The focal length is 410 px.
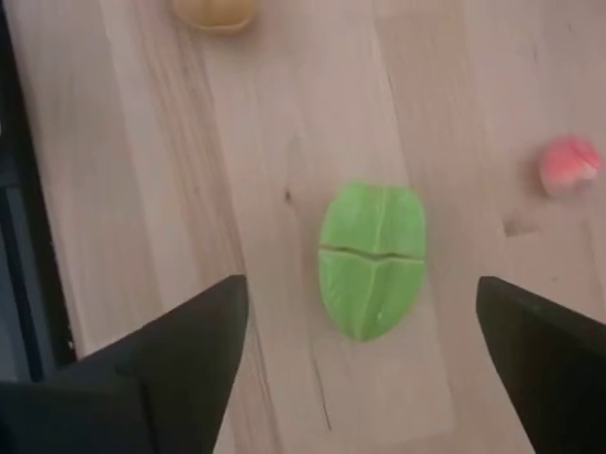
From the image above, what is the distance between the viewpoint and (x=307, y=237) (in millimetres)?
217

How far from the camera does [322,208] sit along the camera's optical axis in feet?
0.710

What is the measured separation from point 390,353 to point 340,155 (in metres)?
0.109

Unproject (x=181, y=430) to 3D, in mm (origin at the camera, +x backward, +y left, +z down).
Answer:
(-68, 20, 33)

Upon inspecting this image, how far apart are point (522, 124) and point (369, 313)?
0.133 m

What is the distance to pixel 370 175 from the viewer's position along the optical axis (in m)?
0.215

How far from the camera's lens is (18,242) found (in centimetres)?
22.1

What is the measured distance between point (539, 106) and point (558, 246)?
7.7 centimetres

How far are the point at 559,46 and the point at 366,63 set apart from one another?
0.350 feet

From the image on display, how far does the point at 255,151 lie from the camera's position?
0.218 meters

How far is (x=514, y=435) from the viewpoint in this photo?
0.701 feet

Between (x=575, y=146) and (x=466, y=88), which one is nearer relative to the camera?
(x=575, y=146)

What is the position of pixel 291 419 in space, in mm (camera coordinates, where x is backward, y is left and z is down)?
(-219, 6, 103)

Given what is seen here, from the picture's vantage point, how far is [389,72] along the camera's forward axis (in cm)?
21.4

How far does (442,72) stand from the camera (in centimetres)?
21.3

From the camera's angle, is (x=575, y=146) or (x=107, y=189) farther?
(x=107, y=189)

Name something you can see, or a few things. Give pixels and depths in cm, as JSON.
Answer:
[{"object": "green ridged fruit", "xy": [370, 257], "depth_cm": 17.6}]

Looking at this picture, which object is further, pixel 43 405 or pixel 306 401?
pixel 306 401
